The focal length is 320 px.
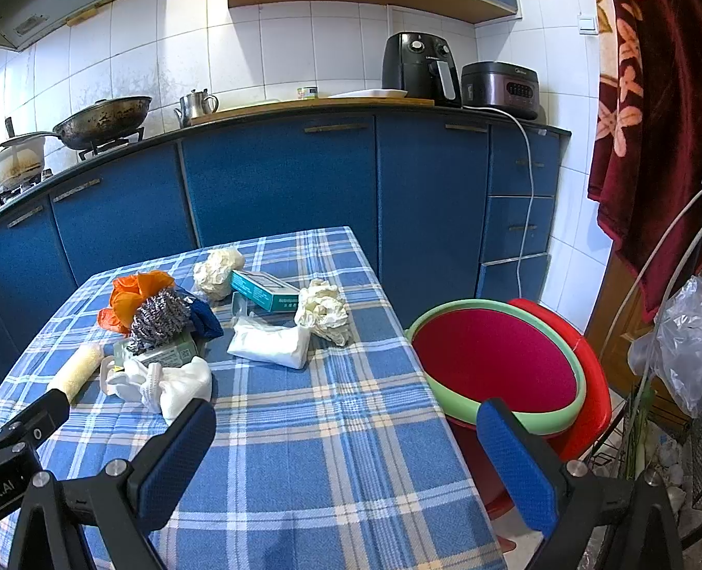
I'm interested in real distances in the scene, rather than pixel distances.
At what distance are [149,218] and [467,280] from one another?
0.97m

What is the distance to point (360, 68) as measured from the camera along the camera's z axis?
1.06m

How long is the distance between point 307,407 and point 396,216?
695 mm

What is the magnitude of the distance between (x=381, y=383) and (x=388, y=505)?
103 mm

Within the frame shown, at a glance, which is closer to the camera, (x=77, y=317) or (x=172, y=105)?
(x=77, y=317)

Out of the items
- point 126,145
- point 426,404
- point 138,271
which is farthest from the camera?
point 126,145

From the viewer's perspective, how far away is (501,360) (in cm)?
45.4

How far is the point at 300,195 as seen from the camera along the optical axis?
731 millimetres

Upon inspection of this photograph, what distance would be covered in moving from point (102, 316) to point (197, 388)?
7.56 inches

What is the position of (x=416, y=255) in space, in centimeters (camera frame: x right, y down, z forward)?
(19.2, -8.8, 91.9)

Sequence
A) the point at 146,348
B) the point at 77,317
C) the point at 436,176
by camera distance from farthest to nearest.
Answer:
the point at 436,176 → the point at 77,317 → the point at 146,348

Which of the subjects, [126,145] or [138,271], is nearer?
[138,271]

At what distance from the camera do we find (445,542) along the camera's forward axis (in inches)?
5.02

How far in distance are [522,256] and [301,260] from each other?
950 mm

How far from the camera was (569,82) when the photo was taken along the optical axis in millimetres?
770

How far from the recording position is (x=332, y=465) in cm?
18.0

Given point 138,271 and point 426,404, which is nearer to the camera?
point 426,404

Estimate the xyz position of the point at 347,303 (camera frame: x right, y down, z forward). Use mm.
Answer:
(-4, 20, 347)

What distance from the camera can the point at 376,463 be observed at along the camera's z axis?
0.18 metres

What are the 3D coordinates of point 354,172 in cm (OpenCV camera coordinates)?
(1.0, -27.8, 74.9)

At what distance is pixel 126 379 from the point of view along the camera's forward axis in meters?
0.19

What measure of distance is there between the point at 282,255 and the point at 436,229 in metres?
0.57

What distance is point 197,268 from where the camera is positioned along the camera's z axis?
1.150 ft
